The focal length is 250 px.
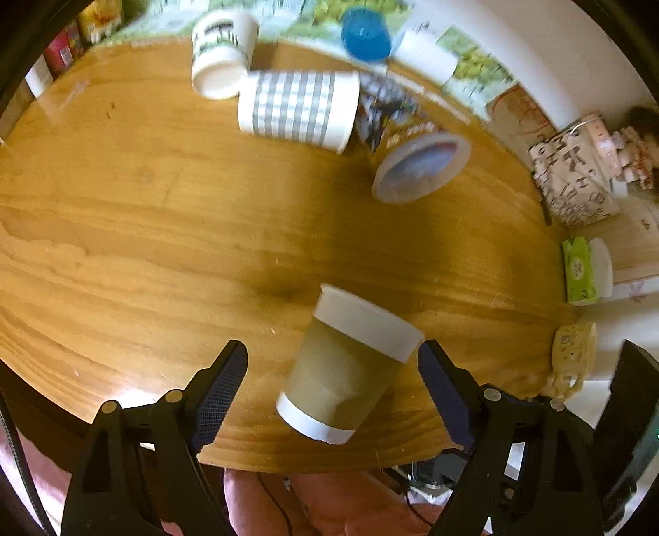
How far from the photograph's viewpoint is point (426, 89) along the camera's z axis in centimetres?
28.8

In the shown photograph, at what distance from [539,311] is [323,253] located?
1.201ft

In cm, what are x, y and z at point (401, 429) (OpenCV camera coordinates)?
(6.6, 14.2, 19.7)

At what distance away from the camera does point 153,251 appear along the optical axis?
6.11 inches

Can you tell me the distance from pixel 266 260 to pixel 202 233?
0.053 meters

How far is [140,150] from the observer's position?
157mm

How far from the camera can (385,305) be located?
0.209 metres

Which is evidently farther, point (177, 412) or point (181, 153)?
point (181, 153)

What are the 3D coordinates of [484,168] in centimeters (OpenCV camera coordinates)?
(22.5, -15.6, 29.6)

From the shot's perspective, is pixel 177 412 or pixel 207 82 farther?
pixel 207 82

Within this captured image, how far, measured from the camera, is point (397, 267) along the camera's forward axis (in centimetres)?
21.8

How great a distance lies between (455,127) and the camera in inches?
11.49

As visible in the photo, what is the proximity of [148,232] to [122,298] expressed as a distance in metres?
0.054

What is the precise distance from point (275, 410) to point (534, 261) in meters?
0.418

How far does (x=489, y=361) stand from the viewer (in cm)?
24.5

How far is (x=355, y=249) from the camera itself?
207 millimetres

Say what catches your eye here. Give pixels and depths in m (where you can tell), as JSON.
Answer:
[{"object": "round wooden table", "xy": [164, 230], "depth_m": 0.160}, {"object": "clear plastic cup", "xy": [420, 168]}, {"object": "grey checked cup", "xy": [297, 109], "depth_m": 0.153}, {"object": "white printed cup", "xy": [222, 53]}]
